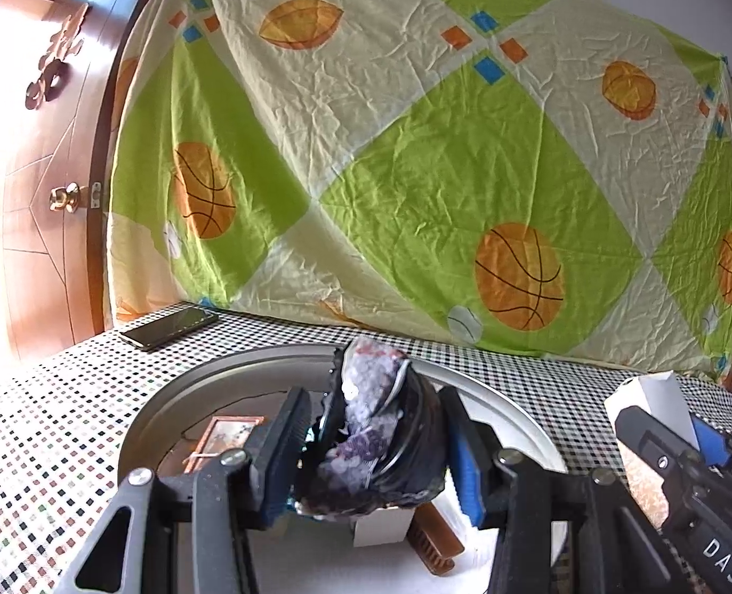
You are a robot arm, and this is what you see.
What's the range from the camera to the surface at (x=388, y=289), in cm?
48.8
How far does the surface at (x=435, y=267) lie from the point of view of this shot, in cm?
45.5
Of the two, the surface at (x=299, y=447) and the surface at (x=355, y=143), which one is farther back?
surface at (x=355, y=143)
What is the distance between the surface at (x=355, y=143) and the surface at (x=388, y=289), measured point to point, in cm?
21.9
how far away is the surface at (x=545, y=245) from the camera in this shot
I need it in cm.
41.8
Let me know the depth of the surface at (x=587, y=401). I need it in cm.
35.0
camera to the surface at (x=117, y=140) distance pls
I need it in cm.
42.9
